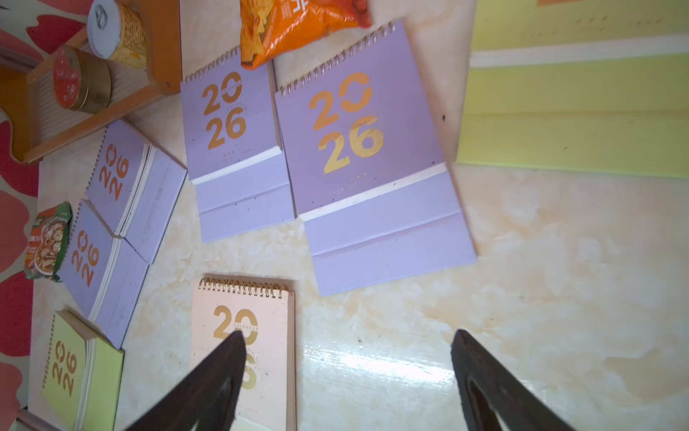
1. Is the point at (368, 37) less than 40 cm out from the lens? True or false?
True.
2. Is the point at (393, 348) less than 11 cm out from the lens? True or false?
False.
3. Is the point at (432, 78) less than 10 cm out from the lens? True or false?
False.
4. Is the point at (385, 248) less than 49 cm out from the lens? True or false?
True.
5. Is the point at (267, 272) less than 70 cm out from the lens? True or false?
True.
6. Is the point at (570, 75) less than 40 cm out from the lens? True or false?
True.
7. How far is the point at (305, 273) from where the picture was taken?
26.5 cm.
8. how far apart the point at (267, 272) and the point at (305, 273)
5.4 cm.
